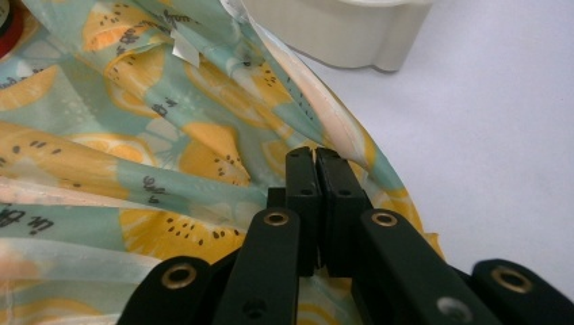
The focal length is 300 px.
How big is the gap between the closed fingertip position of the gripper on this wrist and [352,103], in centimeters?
4.3

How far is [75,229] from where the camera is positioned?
83mm

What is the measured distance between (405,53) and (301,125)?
68mm

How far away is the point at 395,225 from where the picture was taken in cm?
6.7

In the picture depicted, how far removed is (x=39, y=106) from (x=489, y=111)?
0.181m

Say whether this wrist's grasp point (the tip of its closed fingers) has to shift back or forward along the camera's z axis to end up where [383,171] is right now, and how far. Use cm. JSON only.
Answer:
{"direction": "back", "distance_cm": 2.1}

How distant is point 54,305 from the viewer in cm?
7.8

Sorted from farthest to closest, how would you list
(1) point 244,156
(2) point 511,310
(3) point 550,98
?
(3) point 550,98 → (1) point 244,156 → (2) point 511,310

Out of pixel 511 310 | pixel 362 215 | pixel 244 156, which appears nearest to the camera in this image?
pixel 511 310

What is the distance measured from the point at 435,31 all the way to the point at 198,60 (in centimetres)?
12.7

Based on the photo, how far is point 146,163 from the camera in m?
0.097

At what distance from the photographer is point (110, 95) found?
0.359 ft

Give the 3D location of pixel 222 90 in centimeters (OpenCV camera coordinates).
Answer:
(-2.3, -2.6, 10.6)

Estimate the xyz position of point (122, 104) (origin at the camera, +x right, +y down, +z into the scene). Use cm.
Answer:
(-6.0, -2.1, 10.7)

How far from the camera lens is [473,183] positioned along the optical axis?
0.114m

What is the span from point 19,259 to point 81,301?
0.020m

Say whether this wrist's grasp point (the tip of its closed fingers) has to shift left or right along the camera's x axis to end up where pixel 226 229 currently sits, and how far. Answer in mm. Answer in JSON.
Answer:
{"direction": "left", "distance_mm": 26}

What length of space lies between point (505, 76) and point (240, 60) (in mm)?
129

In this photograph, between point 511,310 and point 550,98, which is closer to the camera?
point 511,310

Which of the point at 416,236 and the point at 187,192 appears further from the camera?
the point at 187,192

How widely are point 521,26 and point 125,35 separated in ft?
0.650

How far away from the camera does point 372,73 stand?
0.141 metres

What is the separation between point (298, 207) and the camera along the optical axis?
7.4 cm

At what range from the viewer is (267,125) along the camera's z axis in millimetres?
102

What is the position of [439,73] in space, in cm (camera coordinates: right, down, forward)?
(7.4, -4.3, 14.2)

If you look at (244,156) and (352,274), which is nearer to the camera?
(352,274)

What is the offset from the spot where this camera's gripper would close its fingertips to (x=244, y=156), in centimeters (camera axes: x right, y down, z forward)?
(-2.3, -0.9, -1.3)
